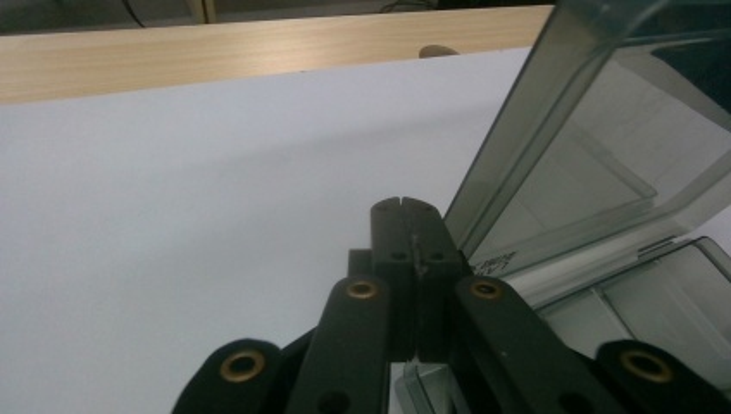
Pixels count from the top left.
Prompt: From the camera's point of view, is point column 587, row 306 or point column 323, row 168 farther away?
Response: point column 323, row 168

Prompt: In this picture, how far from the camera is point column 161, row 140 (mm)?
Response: 226

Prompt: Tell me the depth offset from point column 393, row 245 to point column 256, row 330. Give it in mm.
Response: 88

